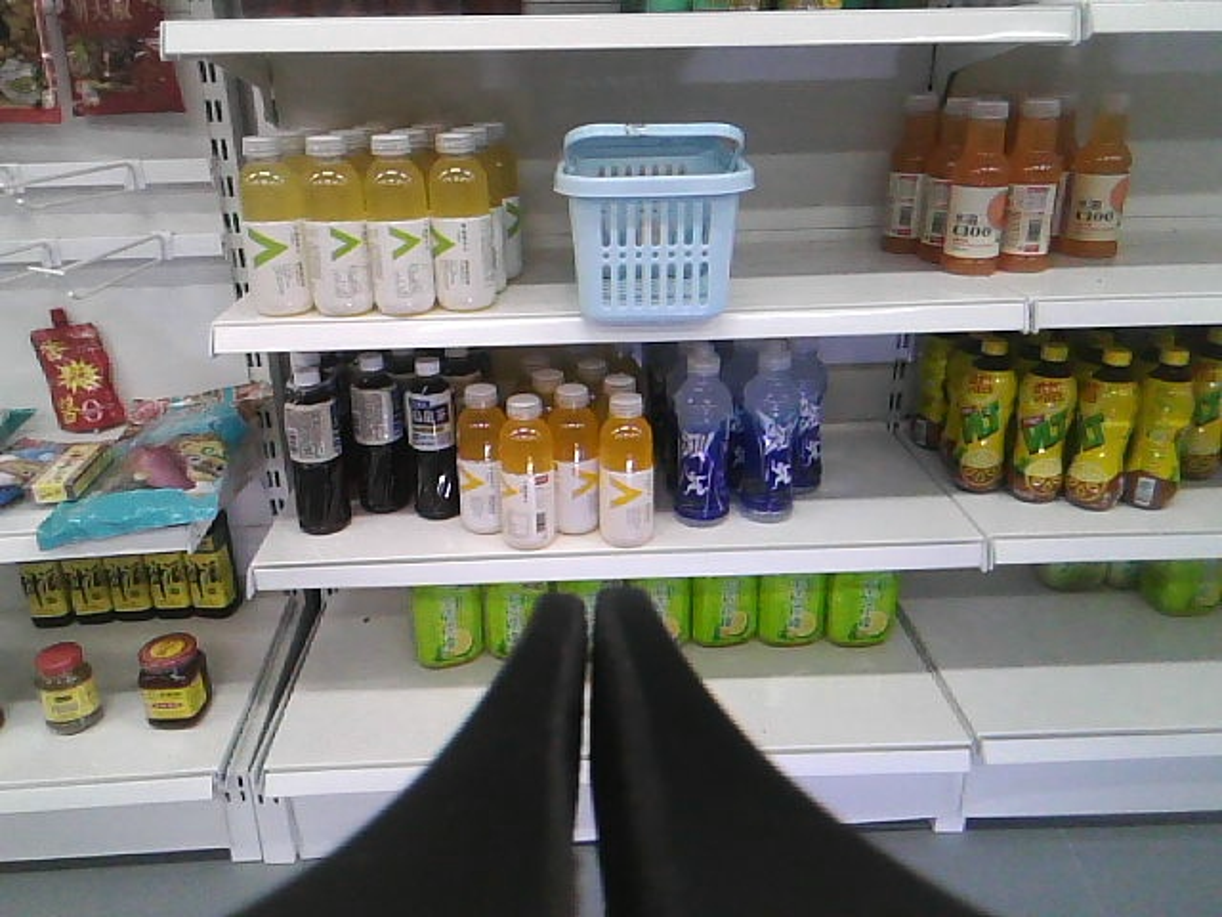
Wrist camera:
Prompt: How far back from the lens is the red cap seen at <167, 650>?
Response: 1.220 m

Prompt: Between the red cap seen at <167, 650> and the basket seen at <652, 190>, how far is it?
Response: 0.851 m

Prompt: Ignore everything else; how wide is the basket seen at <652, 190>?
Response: 0.163 m

